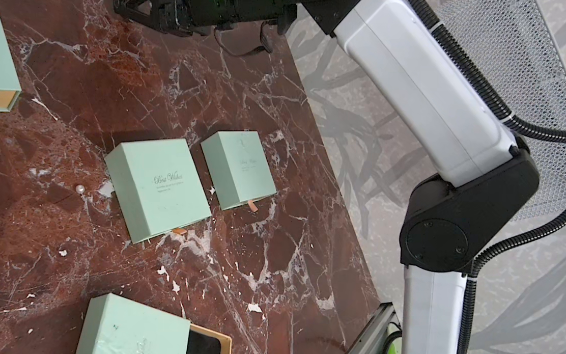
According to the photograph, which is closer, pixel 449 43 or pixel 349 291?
pixel 449 43

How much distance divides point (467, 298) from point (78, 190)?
0.42 meters

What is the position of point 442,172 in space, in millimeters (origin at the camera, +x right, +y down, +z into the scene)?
(145, -1, 371)

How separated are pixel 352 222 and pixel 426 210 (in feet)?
1.61

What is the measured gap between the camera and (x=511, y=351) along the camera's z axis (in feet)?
2.42

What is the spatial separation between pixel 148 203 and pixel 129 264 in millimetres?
62

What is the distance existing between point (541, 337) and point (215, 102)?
705 millimetres

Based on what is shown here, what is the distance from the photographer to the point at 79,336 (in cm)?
25.1

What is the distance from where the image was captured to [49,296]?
24.1 cm

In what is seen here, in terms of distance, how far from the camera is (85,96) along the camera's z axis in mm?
336

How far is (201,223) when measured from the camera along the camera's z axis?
1.369 ft

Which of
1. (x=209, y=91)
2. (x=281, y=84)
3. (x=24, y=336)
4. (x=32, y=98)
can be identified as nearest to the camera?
(x=24, y=336)

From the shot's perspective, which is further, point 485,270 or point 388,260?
point 388,260

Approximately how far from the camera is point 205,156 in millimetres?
461

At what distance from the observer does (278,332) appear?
1.545 ft

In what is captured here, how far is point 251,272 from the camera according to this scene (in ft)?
1.53

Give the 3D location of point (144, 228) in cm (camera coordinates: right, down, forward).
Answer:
(-13.5, 4.7, 31.1)

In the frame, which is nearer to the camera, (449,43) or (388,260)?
(449,43)

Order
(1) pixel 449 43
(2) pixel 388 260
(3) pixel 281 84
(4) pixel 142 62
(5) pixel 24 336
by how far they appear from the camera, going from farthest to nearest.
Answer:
(2) pixel 388 260
(3) pixel 281 84
(4) pixel 142 62
(1) pixel 449 43
(5) pixel 24 336

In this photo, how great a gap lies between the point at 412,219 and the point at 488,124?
0.10 meters

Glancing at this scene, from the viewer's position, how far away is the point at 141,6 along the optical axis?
1.356 ft

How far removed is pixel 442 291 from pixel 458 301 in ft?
0.06

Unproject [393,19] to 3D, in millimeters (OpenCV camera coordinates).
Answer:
(90, -125, 340)
